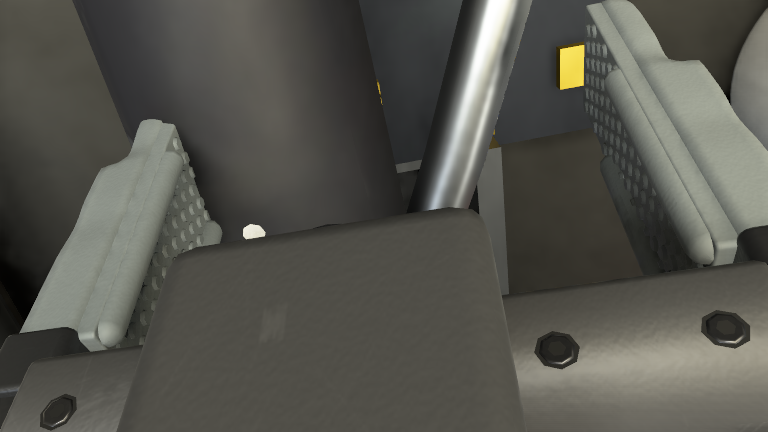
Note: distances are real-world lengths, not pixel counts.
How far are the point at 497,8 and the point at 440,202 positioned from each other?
5.3 cm

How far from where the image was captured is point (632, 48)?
12.3 cm

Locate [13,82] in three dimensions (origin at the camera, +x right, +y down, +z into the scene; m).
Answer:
(-0.144, -0.052, 0.238)

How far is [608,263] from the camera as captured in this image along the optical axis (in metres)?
0.319

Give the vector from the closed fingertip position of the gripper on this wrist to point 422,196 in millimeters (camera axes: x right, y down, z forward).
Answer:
(9, 25, 19)

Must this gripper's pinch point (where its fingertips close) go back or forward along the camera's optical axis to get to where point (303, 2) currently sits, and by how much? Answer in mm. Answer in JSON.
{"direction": "back", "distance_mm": 20}

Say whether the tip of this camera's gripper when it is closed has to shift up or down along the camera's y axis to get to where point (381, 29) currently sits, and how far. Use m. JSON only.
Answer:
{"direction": "up", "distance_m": 0.037}

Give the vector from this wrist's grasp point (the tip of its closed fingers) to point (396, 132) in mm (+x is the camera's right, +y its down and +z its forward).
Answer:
(3, -2, 90)

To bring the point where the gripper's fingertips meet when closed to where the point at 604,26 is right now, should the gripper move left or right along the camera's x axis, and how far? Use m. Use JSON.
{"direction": "right", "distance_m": 0.045}

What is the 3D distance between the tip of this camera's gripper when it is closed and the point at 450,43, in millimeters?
85

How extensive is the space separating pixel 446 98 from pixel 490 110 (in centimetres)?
1.2

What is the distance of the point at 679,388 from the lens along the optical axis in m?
0.062

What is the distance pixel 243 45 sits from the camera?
0.430 ft

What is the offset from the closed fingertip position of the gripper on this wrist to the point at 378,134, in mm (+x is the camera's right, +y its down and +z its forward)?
(-3, 9, 7)

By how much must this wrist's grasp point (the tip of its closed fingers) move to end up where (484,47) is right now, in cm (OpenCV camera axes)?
(2.3, -1.1, -0.2)

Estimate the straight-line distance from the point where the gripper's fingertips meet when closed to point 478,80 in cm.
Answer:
2.3

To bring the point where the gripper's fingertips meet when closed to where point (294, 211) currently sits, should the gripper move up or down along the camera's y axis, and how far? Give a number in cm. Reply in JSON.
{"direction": "down", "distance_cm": 3.0}

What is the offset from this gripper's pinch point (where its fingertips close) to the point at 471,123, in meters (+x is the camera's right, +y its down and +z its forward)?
(0.021, 0.007, 0.005)

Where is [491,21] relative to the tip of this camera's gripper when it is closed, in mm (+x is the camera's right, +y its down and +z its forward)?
(25, -17, -5)

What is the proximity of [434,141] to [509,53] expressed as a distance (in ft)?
0.098
